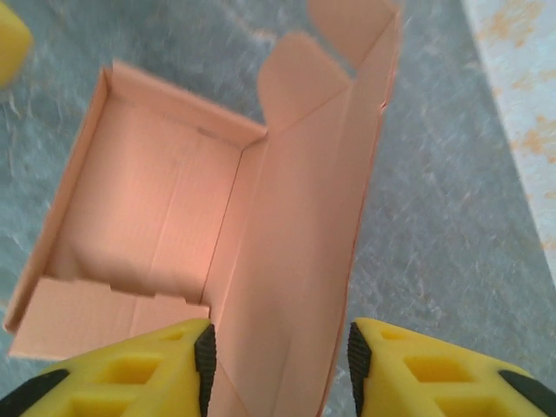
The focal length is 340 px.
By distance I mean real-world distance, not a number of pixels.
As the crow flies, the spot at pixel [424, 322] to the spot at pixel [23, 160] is 365 mm.
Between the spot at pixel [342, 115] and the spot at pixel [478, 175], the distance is 328 mm.
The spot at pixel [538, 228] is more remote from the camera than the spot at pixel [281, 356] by 311 mm.
